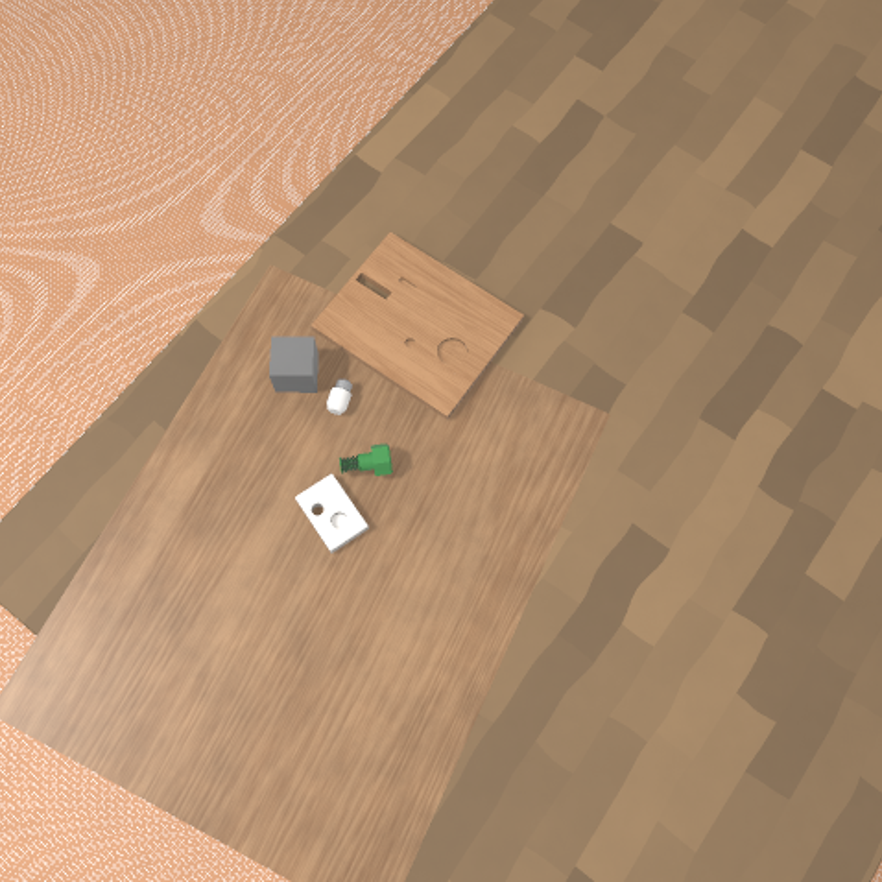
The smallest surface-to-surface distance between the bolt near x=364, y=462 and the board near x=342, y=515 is 0.8 cm.
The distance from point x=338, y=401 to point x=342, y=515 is 12.8 cm.
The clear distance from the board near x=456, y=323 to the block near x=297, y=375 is 2.1 cm.
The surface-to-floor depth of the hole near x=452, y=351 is 0.6 cm.
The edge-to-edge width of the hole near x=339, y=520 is 1.8 cm.
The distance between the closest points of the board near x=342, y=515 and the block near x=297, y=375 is 10.3 cm.
